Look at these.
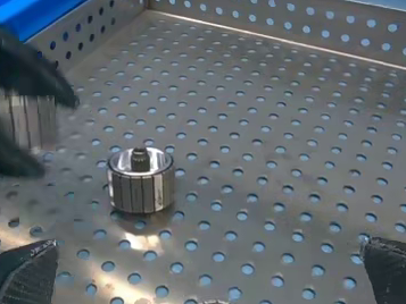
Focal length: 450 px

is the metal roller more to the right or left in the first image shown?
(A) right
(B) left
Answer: B
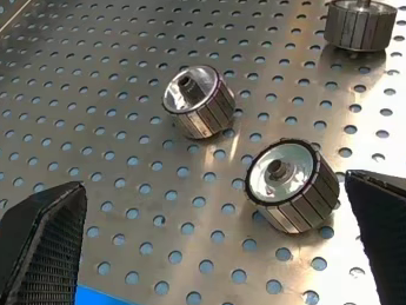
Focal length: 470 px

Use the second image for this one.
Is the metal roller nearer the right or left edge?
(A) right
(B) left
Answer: A
